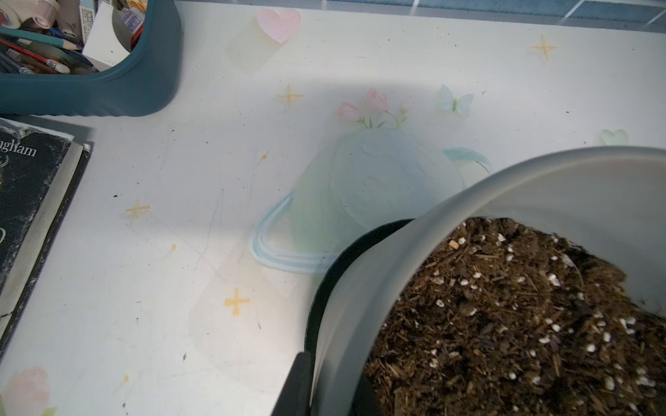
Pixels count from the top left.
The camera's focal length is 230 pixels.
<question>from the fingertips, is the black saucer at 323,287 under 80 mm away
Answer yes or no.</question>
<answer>no</answer>
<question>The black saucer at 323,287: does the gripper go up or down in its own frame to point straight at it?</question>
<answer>down</answer>
